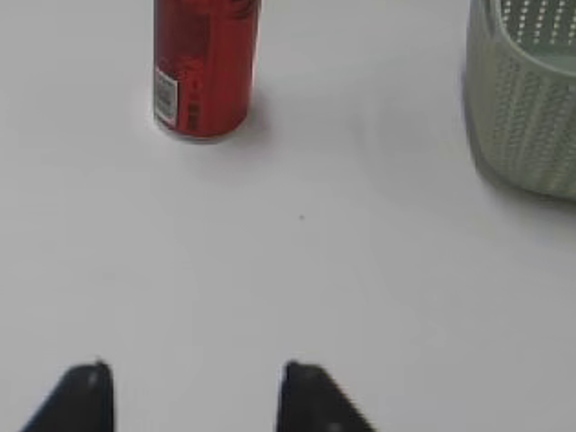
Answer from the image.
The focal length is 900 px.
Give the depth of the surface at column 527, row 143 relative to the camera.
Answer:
It's roughly 44.5 centimetres from the lens.
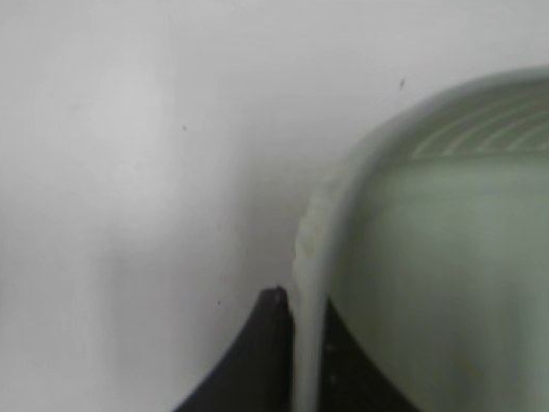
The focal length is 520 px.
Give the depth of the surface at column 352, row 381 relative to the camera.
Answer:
It's roughly 8.1 centimetres from the lens.
